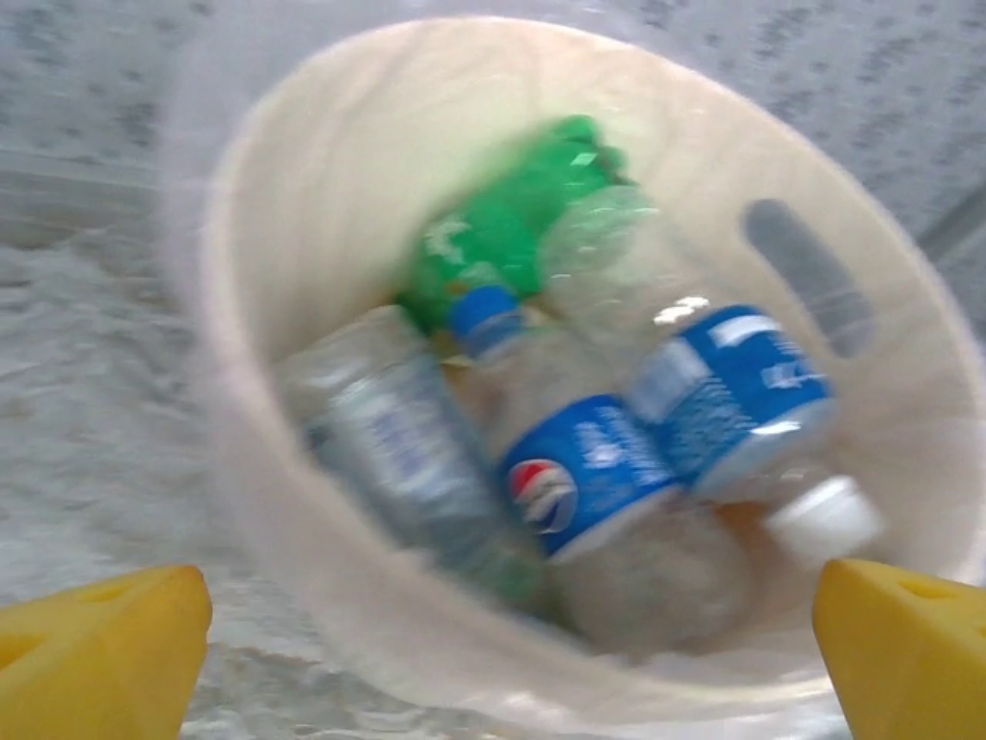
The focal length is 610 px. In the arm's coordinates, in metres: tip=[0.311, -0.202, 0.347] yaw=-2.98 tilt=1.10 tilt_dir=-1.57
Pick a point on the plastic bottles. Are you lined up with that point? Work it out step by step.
Plastic bottles: pixel (593, 478)
Spot straight below the gripper: (460, 641)
Error right in the image ≈ 0.056 m
Error up in the image ≈ 0.066 m
Image right, in the arm's axes = (cos(yaw), sin(yaw)) = (cos(-2.98), sin(-2.98)) = (-0.987, -0.161)
Image up, in the arm's axes = (-sin(yaw), cos(yaw)) = (0.161, -0.987)
Move = error right · image right + error up · image up = 0.056 · (-0.987, -0.161) + 0.066 · (0.161, -0.987) = (-0.045, -0.074) m
Goal = tip + move = (0.311, -0.202) + (-0.045, -0.074) = (0.266, -0.276) m
Distance to move = √((-0.045)² + (-0.074)²) = 0.087 m
Lined up (within 0.02 m)? 0.087 ≥ 0.02, so no
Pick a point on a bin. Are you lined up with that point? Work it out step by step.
Bin: pixel (308, 185)
Spot straight below the gripper: (460, 641)
Error right in the image ≈ -0.058 m
Error up in the image ≈ 0.164 m
Image right, in the arm's axes = (cos(yaw), sin(yaw)) = (cos(-2.98), sin(-2.98)) = (-0.987, -0.161)
Image up, in the arm's axes = (-sin(yaw), cos(yaw)) = (0.161, -0.987)
Move = error right · image right + error up · image up = -0.058 · (-0.987, -0.161) + 0.164 · (0.161, -0.987) = (0.084, -0.153) m
Goal = tip + move = (0.311, -0.202) + (0.084, -0.153) = (0.395, -0.355) m
Distance to move = √(0.084² + (-0.153)²) = 0.175 m
Lined up (within 0.02 m)? 0.175 ≥ 0.02, so no
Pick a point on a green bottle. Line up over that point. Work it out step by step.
Green bottle: pixel (509, 224)
Spot straight below the gripper: (460, 641)
Error right in the image ≈ 0.029 m
Error up in the image ≈ 0.198 m
Image right, in the arm's axes = (cos(yaw), sin(yaw)) = (cos(-2.98), sin(-2.98)) = (-0.987, -0.161)
Image up, in the arm's axes = (-sin(yaw), cos(yaw)) = (0.161, -0.987)
Move = error right · image right + error up · image up = 0.029 · (-0.987, -0.161) + 0.198 · (0.161, -0.987) = (0.003, -0.200) m
Goal = tip + move = (0.311, -0.202) + (0.003, -0.200) = (0.314, -0.402) m
Distance to move = √(0.003² + (-0.200)²) = 0.200 m
Lined up before the move (within 0.02 m)? 0.200 ≥ 0.02, so no
